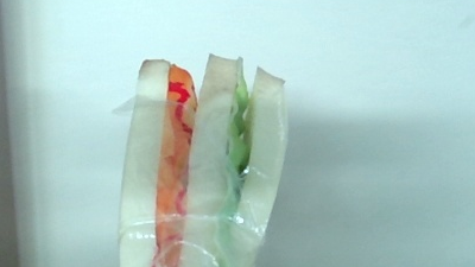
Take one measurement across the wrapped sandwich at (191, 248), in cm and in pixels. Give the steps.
Physical size ≈ 3.6 cm
Opposite edges: (118, 240), (256, 256)
Size in pixels = sqrt((256 - 118)^2 + (256 - 240)^2) = 139 px
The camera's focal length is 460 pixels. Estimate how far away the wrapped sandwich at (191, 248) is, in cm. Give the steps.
Depth = focal length * physical size / size in pixels = 460 * 3.6 / 139 = 11.9 cm
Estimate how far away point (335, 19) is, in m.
0.271
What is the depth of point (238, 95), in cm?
13.5
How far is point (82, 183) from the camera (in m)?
0.284
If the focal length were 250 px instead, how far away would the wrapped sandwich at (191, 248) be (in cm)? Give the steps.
Depth = focal length * physical size / size in pixels = 250 * 3.6 / 139 = 6.5 cm
